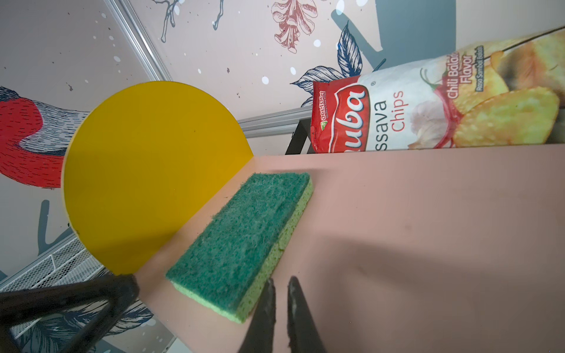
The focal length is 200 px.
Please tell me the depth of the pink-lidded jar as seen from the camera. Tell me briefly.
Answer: I don't see any pink-lidded jar in this image.
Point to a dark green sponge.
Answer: (244, 238)
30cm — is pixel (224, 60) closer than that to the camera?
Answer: no
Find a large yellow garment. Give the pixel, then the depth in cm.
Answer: There isn't a large yellow garment in this view.
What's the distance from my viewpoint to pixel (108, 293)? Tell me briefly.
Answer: The camera's distance to pixel (108, 293) comes out to 12.3cm.
